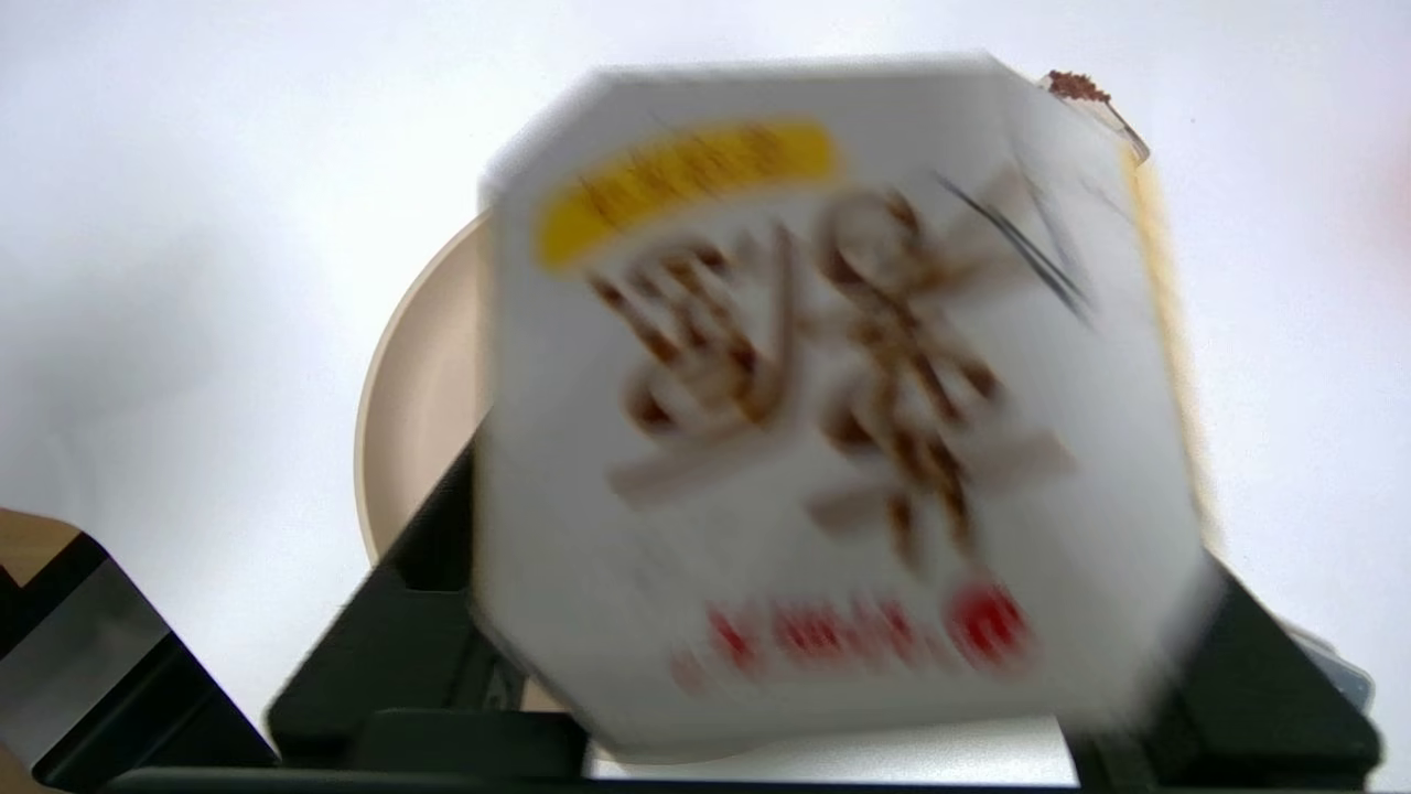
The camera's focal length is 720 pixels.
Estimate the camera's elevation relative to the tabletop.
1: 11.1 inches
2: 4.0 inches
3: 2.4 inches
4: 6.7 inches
1: 11.1 inches
